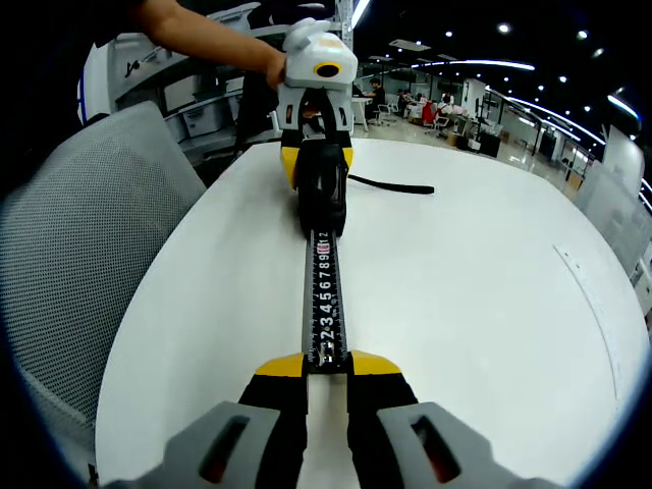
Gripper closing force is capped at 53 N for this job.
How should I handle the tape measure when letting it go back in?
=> ease it back slowly, don't let it snap
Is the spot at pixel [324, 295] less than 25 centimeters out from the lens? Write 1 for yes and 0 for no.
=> 1
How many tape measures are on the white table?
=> one
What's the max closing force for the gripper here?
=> 53 N
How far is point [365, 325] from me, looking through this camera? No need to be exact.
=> Roughly 15 centimeters
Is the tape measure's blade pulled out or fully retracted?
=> pulled out
